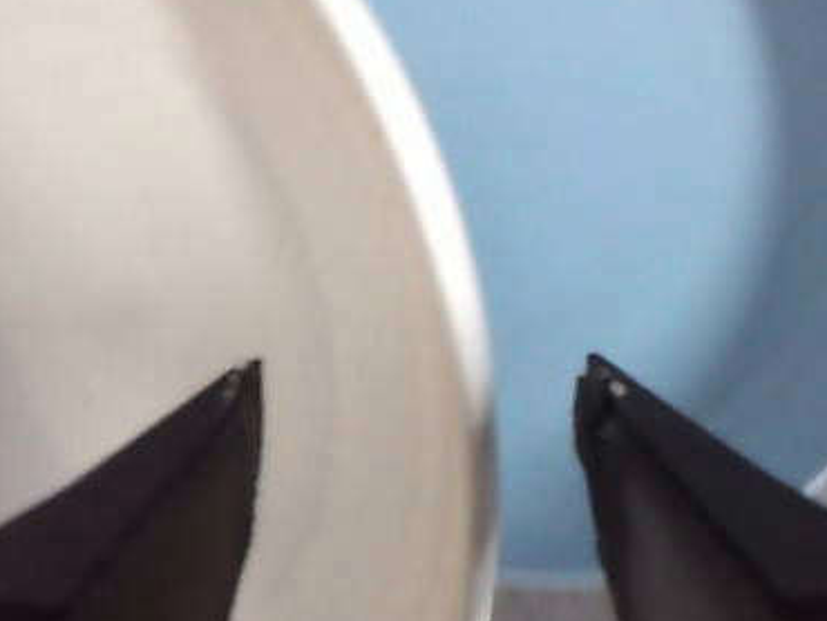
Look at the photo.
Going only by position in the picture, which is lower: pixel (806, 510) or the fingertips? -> In the picture, pixel (806, 510) appears lower than the fingertips.
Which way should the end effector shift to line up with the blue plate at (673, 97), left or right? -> Right, judging by the image.
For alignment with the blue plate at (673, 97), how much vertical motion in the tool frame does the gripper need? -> Move 0.006 meters up.
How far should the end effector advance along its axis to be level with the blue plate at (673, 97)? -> Something like 0.124 meters.
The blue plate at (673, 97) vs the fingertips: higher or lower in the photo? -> The blue plate at (673, 97) is higher in the photo.
